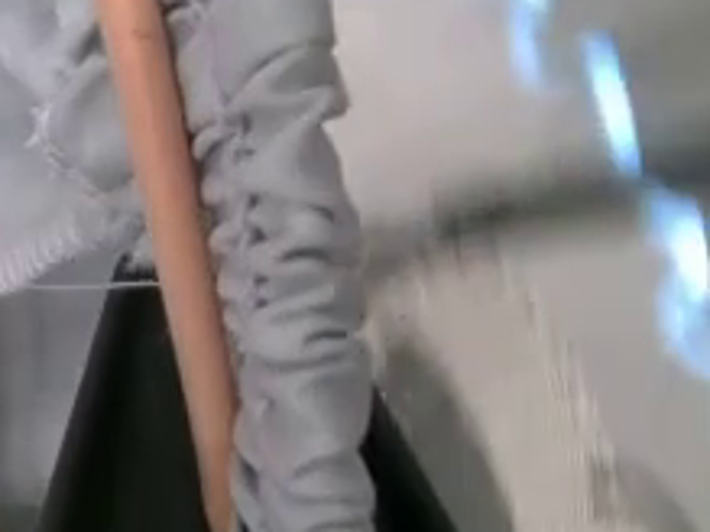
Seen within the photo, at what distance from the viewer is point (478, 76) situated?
1444mm

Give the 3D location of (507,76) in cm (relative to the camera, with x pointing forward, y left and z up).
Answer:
(146.9, -18.9, 24.9)

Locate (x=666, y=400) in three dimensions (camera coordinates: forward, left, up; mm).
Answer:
(1575, -417, -188)

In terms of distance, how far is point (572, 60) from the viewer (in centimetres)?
150.7

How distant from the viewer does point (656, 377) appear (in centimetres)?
156.8

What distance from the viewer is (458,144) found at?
1413 mm

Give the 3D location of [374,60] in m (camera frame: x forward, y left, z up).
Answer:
(1.362, -0.017, 0.258)

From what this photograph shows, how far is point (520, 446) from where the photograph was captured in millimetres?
951

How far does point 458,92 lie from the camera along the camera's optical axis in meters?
1.423

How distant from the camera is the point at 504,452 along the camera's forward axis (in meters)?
0.973

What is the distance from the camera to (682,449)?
62.62 inches

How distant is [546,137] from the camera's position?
4.885ft
